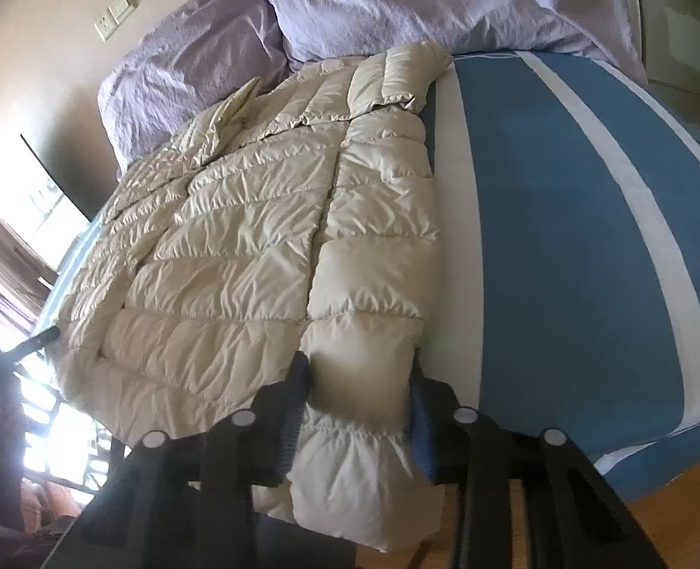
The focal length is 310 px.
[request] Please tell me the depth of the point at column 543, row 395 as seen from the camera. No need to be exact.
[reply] Roughly 10 cm from the viewpoint.
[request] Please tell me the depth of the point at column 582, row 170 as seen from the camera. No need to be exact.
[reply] Roughly 15 cm from the viewpoint.
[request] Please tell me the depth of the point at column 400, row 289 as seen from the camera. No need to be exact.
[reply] Roughly 12 cm from the viewpoint.
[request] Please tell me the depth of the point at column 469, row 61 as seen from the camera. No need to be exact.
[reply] Roughly 33 cm from the viewpoint.
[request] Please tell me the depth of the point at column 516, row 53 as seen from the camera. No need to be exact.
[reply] Roughly 31 cm from the viewpoint.
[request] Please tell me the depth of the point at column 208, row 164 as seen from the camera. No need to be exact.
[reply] Roughly 31 cm from the viewpoint.
